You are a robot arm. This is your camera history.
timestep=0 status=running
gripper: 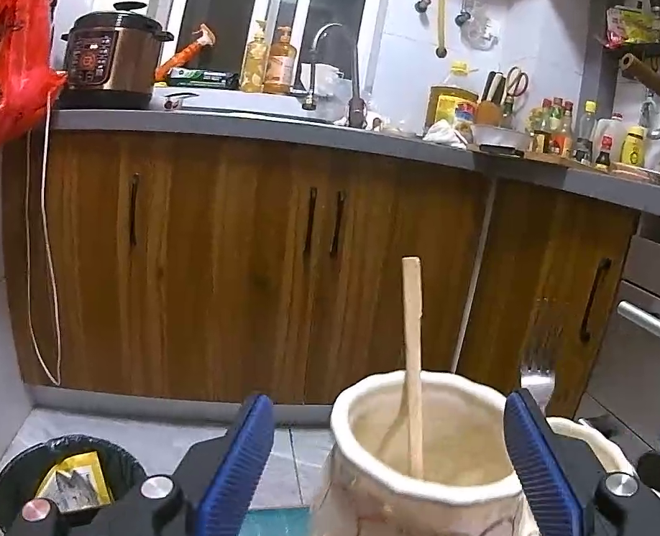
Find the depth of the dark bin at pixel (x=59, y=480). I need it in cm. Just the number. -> 53.9
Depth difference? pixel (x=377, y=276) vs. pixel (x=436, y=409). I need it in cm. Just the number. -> 86.3
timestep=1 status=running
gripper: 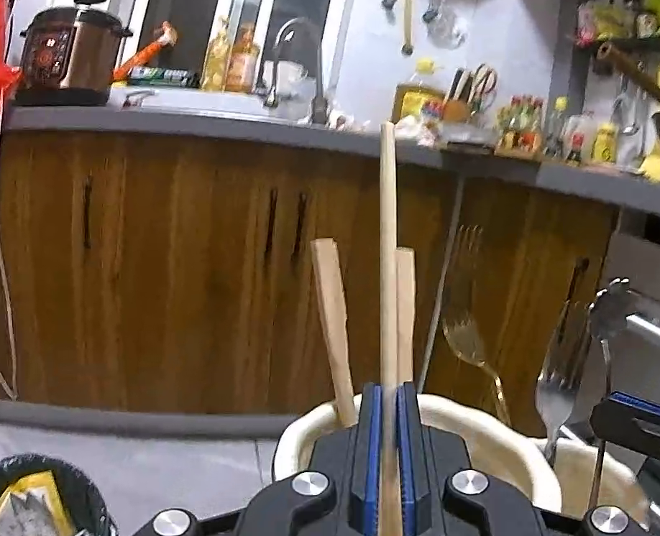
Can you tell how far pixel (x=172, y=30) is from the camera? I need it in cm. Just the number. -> 132.8
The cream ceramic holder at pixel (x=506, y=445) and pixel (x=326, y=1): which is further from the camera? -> pixel (x=326, y=1)
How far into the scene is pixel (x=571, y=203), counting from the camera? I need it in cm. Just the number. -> 66.0
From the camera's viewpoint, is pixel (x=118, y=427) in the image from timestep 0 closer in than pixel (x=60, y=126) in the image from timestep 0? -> No.
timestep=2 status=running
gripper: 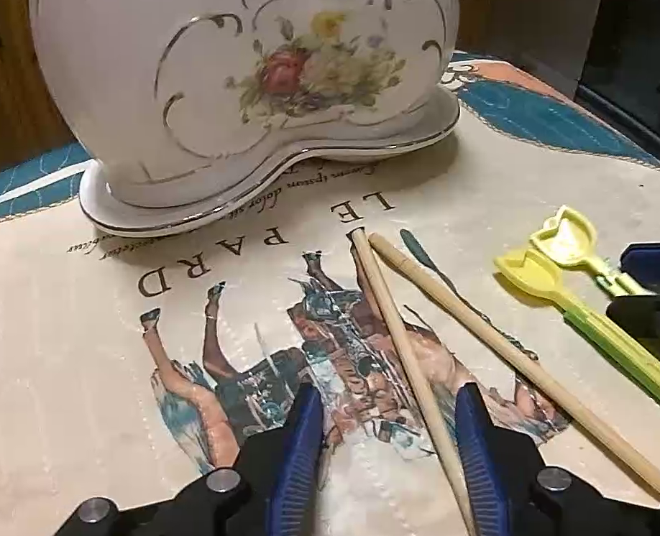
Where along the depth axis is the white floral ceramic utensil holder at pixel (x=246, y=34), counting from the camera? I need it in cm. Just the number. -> 12.5
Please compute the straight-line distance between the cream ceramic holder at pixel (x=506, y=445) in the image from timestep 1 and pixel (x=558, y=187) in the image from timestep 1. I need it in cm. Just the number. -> 65.5
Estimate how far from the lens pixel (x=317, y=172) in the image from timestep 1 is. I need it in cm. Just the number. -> 93.5
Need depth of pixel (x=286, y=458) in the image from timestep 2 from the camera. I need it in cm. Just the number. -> 8.8
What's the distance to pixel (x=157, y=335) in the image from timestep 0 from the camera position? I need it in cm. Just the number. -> 101.0
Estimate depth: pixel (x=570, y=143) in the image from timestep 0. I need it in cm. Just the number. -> 118.3
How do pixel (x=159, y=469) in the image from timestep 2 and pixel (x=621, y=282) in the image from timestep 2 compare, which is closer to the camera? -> pixel (x=159, y=469) in the image from timestep 2
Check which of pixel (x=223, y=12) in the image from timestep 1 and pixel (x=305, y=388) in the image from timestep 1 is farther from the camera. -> pixel (x=223, y=12) in the image from timestep 1
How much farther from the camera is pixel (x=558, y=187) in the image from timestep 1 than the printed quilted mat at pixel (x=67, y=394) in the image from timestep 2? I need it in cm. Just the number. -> 53.2
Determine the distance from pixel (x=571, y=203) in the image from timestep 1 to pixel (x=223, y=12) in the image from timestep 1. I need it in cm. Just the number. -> 136.5
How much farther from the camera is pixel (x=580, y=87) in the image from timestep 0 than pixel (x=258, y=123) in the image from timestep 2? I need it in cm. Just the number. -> 112.3
